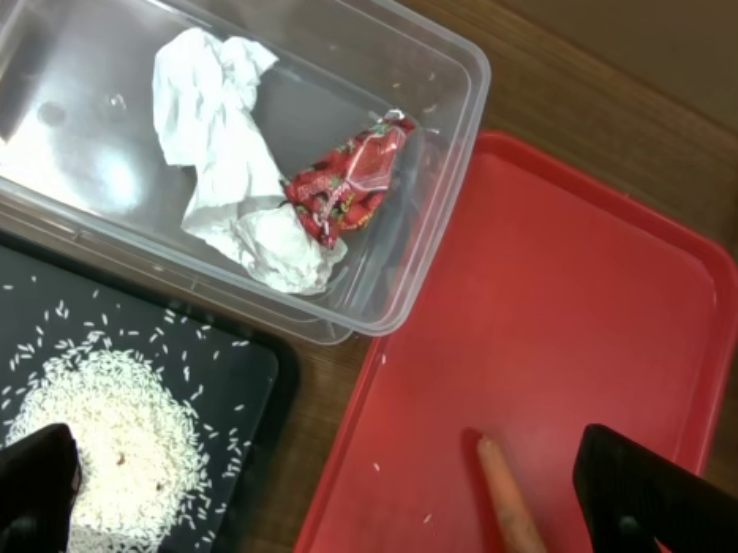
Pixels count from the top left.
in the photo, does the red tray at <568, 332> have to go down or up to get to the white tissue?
up
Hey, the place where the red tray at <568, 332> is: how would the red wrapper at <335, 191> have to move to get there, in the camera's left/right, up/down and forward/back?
18.9 cm to the right, 10.5 cm down, 6.1 cm forward
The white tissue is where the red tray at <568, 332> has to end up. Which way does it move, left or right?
left
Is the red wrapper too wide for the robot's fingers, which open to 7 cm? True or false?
false
